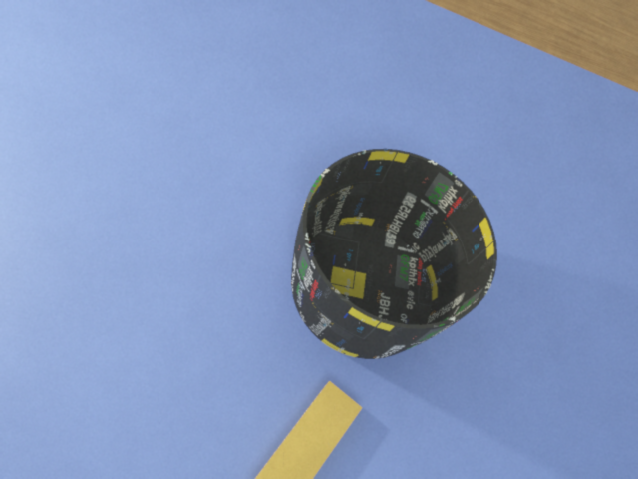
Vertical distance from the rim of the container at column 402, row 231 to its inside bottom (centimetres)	9.4
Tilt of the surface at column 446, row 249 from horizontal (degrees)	84
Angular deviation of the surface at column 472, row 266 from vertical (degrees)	4
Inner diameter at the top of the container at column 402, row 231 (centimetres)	13.4
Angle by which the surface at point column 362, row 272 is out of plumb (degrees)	90
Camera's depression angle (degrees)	59
